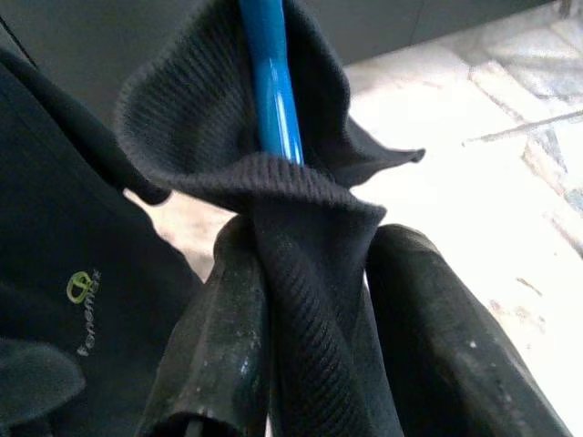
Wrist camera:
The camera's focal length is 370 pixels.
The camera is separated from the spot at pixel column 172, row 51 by 0.071 m.
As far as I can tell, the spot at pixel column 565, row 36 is 1.268 m from the camera.
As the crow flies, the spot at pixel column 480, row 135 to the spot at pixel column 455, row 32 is 0.295 m.
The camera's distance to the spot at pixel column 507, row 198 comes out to 0.949 m.
